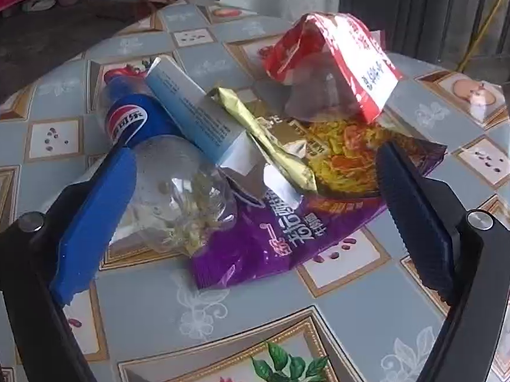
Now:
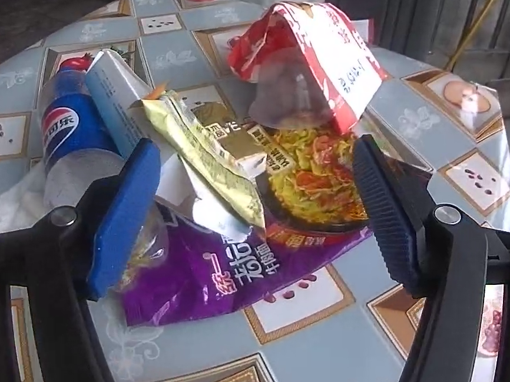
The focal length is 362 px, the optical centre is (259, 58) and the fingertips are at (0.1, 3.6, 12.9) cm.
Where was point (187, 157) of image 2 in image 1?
[255, 135]
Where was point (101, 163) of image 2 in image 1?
[175, 148]
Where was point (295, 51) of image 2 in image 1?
[323, 55]
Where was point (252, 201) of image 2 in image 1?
[305, 170]
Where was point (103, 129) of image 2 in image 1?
[170, 121]
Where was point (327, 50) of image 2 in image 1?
[351, 54]
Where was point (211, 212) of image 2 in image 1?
[275, 178]
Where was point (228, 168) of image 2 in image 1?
[280, 149]
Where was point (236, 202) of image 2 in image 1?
[293, 170]
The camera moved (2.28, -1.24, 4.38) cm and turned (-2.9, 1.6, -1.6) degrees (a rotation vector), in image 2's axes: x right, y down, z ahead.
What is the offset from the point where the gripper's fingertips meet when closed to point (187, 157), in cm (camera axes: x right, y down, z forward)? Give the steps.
In image 1: (255, 135)
Lens distortion: small
Without the rotation = (255, 135) rotated by (2.9, -1.6, 1.6) degrees = (243, 116)
Shift in x = 243 - 187 = 56 px
Pixels from centre = 243 - 259 = -16 px
Depth = (focal length * move right - pixels from centre * move ahead) / shift = (362 * 2.28 - (-16) * 4.38) / 56 = (825.36 - (-70.08)) / 56 = 895.44 / 56 = 16.0 cm
Right of the camera ~ -3.3 cm
Down from the camera ~ 4.6 cm
From the fingertips = (right, down, depth) - fingertips = (-3.3, 4.6, 16.0) - (0.1, 3.6, 12.9) = (-3.4, 1.0, 3.1) cm
Between the fingers? no
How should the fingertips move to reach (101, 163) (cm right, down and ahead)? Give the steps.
In image 1: (175, 148)
Lens distortion: too large to triangulate
Depth ~ 16.7 cm
Right of the camera ~ -8.1 cm
Down from the camera ~ 5.4 cm
From the fingertips = (right, down, depth) - fingertips = (-8.1, 5.4, 16.7) - (0.1, 3.6, 12.9) = (-8.2, 1.8, 3.8) cm
Between the fingers? no
